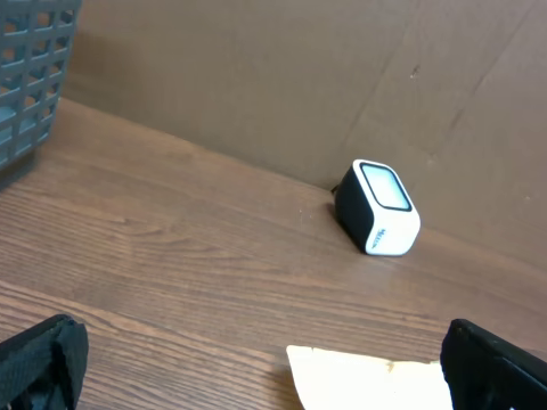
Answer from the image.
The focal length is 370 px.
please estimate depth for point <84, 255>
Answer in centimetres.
approximately 32.1 cm
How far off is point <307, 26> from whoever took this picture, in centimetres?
approximately 54.0 cm
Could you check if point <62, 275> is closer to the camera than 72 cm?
yes
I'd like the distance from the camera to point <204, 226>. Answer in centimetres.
approximately 42.6 cm
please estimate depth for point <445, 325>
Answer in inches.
approximately 17.5 in
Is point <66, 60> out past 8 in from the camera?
yes
